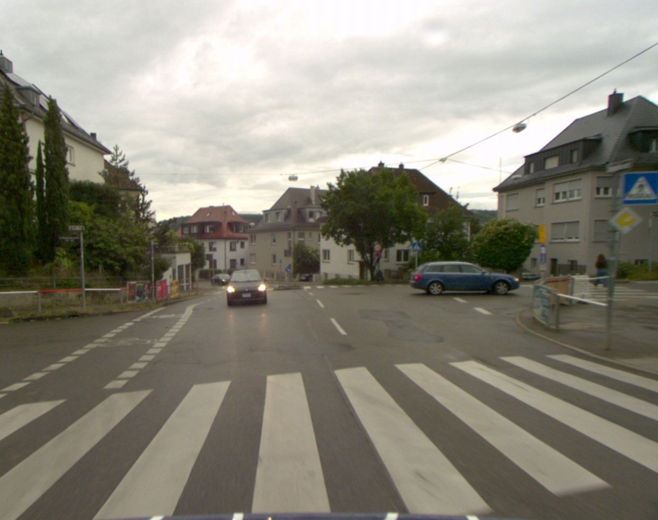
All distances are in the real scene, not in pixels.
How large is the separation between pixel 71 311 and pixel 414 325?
40.0ft

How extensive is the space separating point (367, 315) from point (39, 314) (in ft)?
37.7

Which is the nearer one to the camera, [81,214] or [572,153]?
[81,214]

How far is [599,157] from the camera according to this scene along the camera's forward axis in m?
37.6

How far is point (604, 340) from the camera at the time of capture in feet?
36.4

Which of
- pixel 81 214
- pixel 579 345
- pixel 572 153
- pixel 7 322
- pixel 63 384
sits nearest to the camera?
pixel 63 384

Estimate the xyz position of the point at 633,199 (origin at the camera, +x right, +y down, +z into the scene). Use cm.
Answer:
(538, -106, 976)

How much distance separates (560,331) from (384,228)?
29378 millimetres

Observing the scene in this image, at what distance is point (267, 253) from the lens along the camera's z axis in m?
68.4

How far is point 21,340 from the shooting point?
10.5m

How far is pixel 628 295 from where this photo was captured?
68.7ft

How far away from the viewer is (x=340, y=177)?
42.9m

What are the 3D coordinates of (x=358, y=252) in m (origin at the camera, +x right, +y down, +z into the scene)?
(2.52, -0.76, 51.21)

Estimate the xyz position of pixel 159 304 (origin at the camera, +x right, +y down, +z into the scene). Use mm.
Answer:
(-7855, 2034, 19724)

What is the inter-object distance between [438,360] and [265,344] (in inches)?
135

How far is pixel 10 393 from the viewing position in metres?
6.00

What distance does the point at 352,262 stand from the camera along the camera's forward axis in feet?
171

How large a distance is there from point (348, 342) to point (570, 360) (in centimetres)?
394

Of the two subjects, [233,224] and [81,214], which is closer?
[81,214]

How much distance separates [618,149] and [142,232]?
3318 cm

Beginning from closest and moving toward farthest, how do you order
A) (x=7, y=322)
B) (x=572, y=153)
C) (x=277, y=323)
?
(x=277, y=323) → (x=7, y=322) → (x=572, y=153)

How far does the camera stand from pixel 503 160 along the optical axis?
163ft

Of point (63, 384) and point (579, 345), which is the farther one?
point (579, 345)
